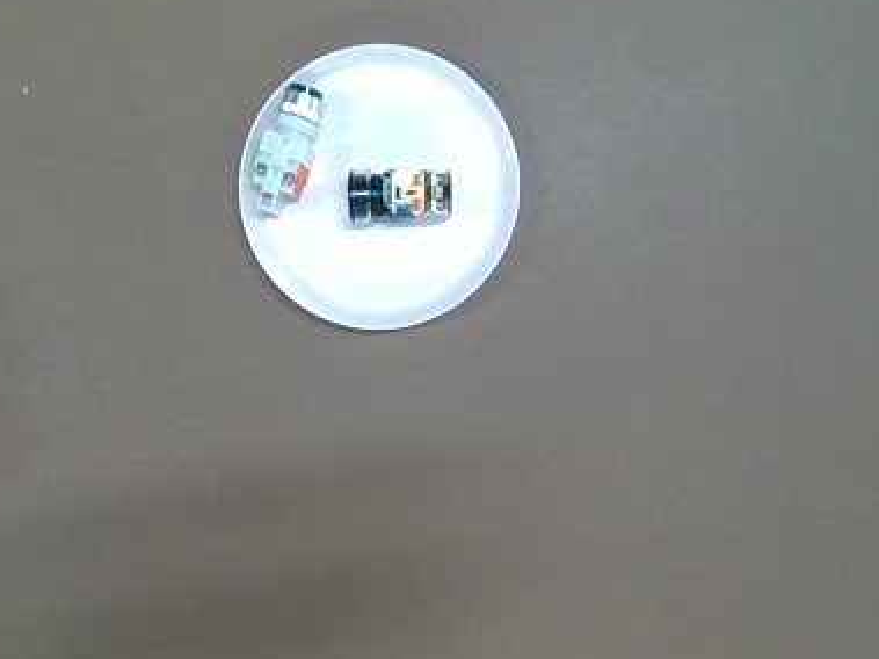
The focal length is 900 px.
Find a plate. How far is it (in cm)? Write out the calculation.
Position in the image: (400, 107)
Edges: (379, 45), (379, 328)
Size in the image = 328 − 45 = 283 px
Real size ≈ 18.5 cm
Depth = focal length × real size / size in the image = 900 × 18.5 / 283 = 58.8 cm
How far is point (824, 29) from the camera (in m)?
0.576
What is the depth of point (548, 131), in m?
0.592
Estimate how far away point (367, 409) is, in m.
0.619
